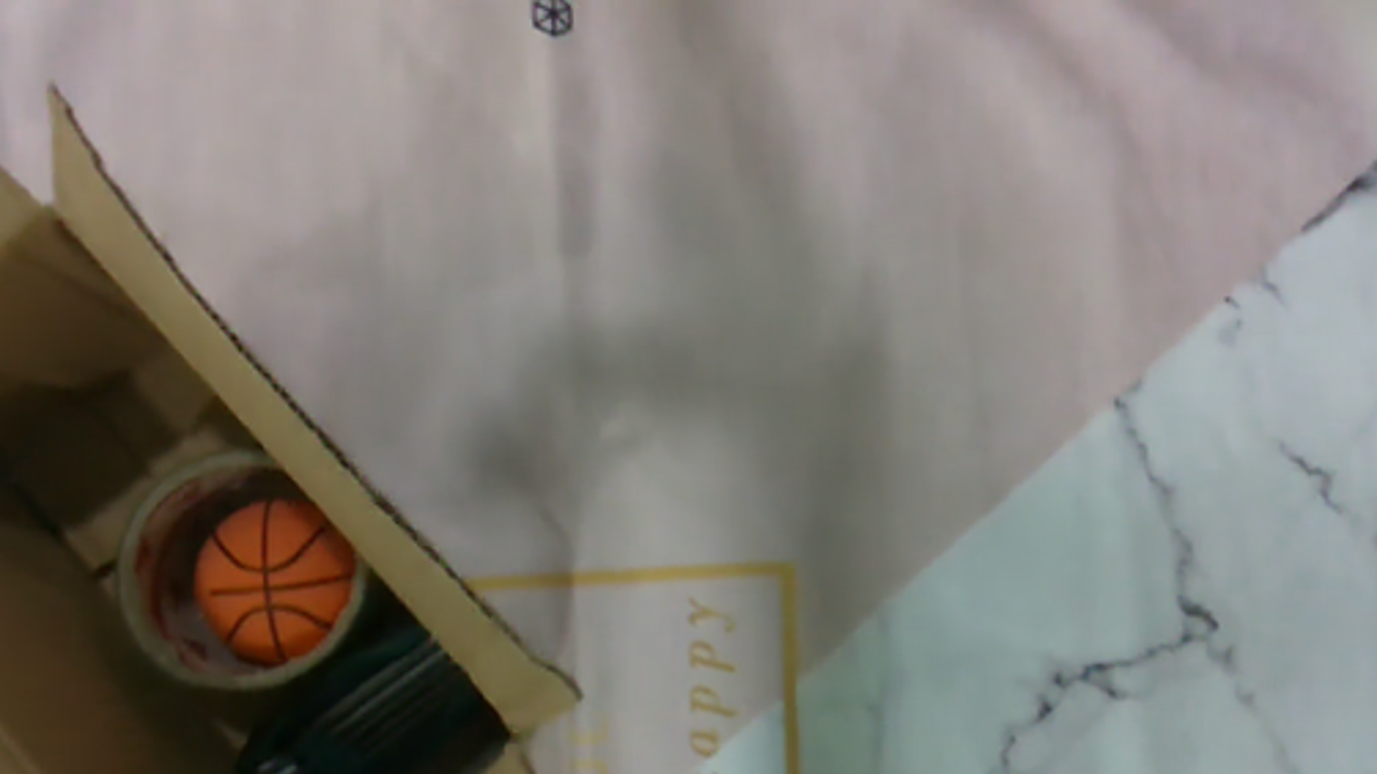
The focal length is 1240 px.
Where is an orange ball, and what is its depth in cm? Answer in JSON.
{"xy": [275, 564], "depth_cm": 42.2}
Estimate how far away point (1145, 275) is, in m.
0.49
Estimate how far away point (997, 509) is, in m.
0.48
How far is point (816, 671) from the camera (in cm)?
48.1
